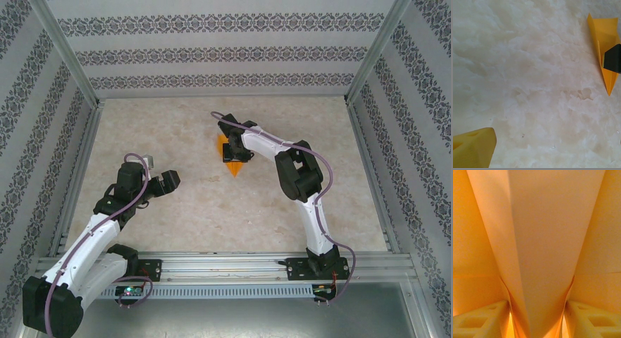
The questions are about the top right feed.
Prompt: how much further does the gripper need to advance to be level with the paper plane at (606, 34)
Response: 310 mm

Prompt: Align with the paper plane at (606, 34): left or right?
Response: right

